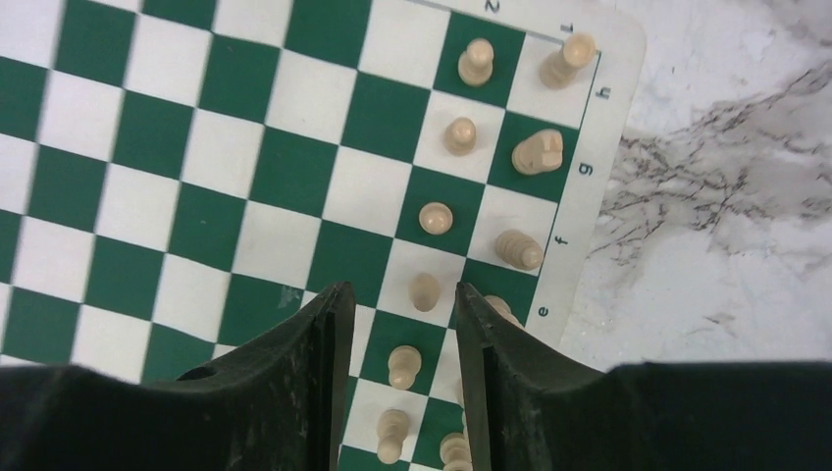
The left-right offset of the pawn near (402, 365) with respect to the end effector is 2 millimeters to the left.
The axial distance from the jaws to the board near (195, 177) is 77 millimeters.
The side-to-side move that centers the gripper on the board near (195, 177) is 105 millimeters to the left.
